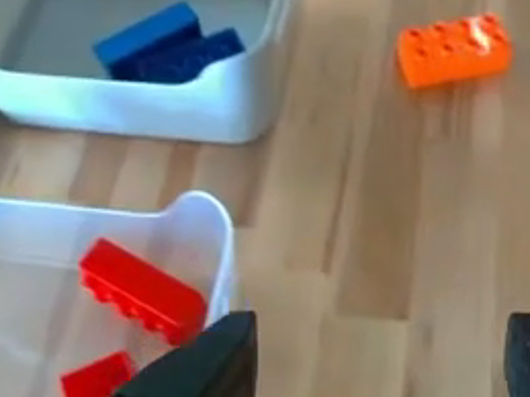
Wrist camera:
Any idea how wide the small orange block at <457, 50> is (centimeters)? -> Roughly 3.5 centimeters.
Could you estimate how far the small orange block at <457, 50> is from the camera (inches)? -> I'd say 15.7 inches.
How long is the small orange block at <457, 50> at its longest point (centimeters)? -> My estimate is 6.7 centimeters.
